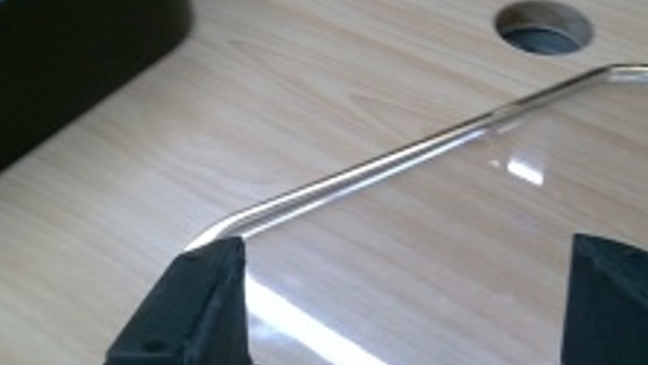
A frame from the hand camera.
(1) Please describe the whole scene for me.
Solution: The photo looks down at a pale surface with a wood-grain pattern, with a shiny, bent metal rod or edge running across it and bright reflections beside it. There is a round opening with a metallic rim near the top right and a dark object in the upper left corner. Two dark gripper fingers reach in from the bottom of the view.
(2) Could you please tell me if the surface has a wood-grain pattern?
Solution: Yes, it does.
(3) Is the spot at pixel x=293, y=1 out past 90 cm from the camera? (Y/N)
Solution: N
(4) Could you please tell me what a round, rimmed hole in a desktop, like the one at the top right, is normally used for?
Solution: It is normally used for passing cables through the desktop.
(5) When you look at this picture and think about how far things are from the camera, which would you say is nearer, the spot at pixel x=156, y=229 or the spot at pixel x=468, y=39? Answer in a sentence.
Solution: The spot at pixel x=156, y=229 is closest.
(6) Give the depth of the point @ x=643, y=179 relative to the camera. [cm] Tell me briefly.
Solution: 24.9 cm, roughly.
